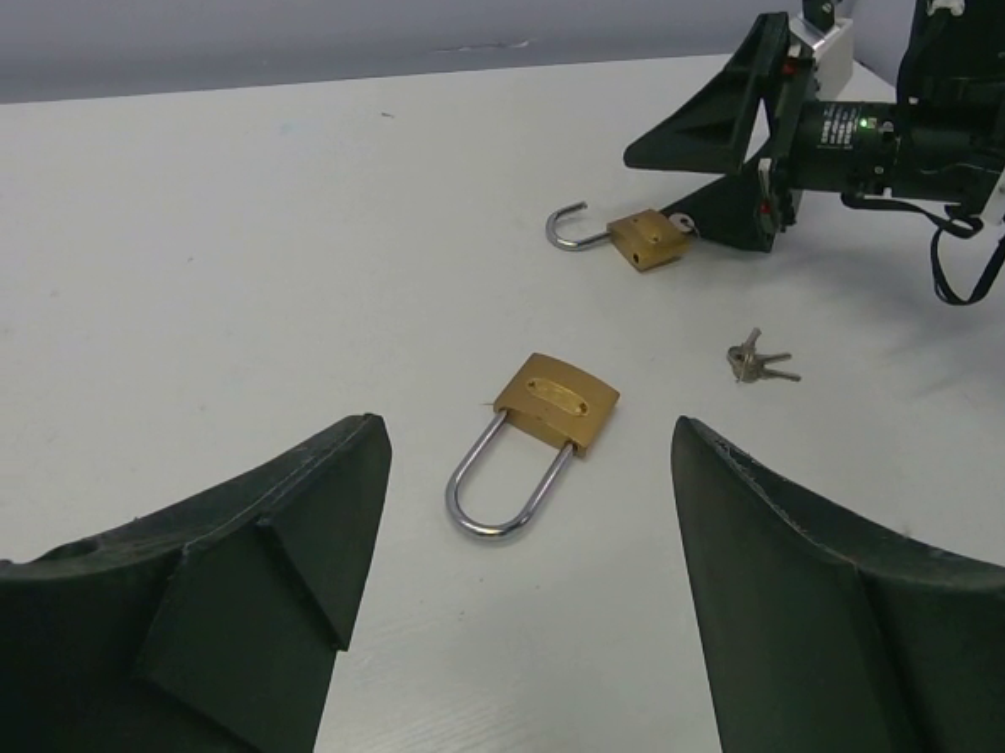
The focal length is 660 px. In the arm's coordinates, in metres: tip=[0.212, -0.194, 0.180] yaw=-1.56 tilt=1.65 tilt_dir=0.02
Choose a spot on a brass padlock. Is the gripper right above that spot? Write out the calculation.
Brass padlock: at (553, 399)
Spot straight below the gripper: (483, 679)
Gap right in the image: about 0.027 m
Gap up in the image: about 0.140 m
Image right, in the arm's axes = (cos(yaw), sin(yaw)) = (cos(-1.56), sin(-1.56)) = (0.011, -1.000)
Image up, in the arm's axes = (-sin(yaw), cos(yaw)) = (1.000, 0.011)
Move = gap right * image right + gap up * image up = 0.027 * (0.011, -1.000) + 0.140 * (1.000, 0.011) = (0.140, -0.025) m
New position = tip + move = (0.212, -0.194) + (0.140, -0.025) = (0.352, -0.219) m
Distance to move = sqrt(0.140^2 + (-0.025)^2) = 0.142 m
Lined up (within 0.02 m)? 0.142 >= 0.02, so no
